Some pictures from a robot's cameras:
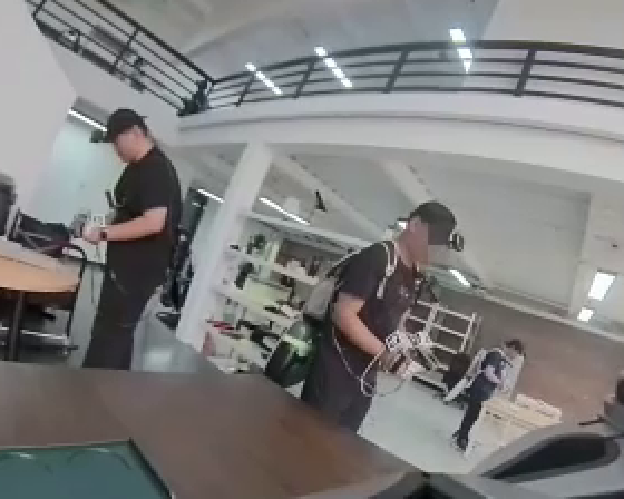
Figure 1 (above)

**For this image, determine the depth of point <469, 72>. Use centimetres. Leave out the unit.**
258

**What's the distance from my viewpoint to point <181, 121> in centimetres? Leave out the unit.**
515

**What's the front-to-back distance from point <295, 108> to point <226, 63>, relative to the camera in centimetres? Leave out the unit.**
451

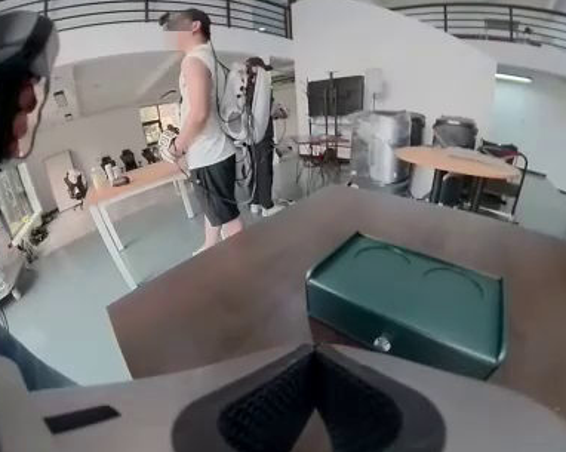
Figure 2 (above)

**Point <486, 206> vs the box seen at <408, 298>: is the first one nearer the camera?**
no

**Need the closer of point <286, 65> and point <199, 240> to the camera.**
point <199, 240>

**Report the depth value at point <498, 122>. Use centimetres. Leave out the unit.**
357

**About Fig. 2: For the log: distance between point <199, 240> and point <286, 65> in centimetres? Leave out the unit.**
493

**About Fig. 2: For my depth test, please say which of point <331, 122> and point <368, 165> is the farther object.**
point <331, 122>

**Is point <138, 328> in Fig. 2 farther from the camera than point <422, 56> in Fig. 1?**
no

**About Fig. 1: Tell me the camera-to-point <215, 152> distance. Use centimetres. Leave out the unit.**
484

